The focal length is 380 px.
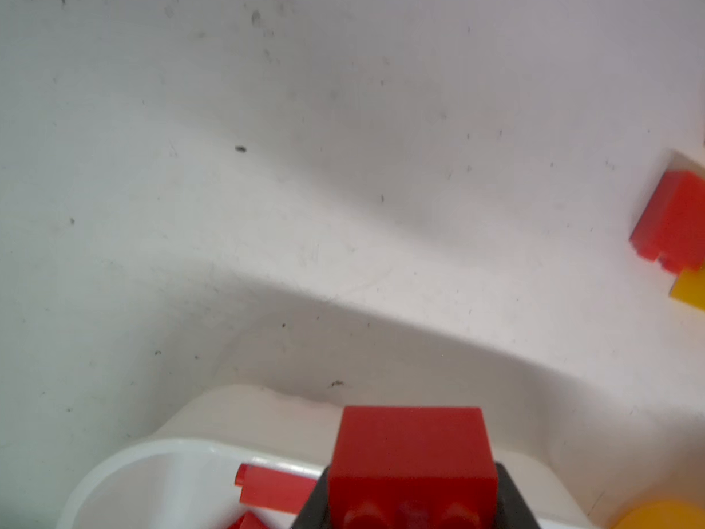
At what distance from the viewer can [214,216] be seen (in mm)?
202

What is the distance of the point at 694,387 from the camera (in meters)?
0.195

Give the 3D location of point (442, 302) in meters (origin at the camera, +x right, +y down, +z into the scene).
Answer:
(0.048, 0.019, 0.199)

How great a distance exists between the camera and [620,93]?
0.172 metres

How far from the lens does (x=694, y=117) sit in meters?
0.170

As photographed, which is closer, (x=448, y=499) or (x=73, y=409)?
(x=448, y=499)

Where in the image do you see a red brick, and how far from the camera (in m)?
[411,463], 0.073 m

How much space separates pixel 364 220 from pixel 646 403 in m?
0.190

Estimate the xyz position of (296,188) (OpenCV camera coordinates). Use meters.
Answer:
(-0.026, -0.035, 0.196)

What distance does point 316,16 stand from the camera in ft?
0.594

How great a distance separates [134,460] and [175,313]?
0.075m

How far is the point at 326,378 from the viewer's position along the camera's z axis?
21.2cm

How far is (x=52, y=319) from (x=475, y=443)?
0.221 m

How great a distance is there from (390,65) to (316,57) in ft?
0.113

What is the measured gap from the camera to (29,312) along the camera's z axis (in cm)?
21.8

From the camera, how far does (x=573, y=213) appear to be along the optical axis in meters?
0.184

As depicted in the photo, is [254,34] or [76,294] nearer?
[254,34]
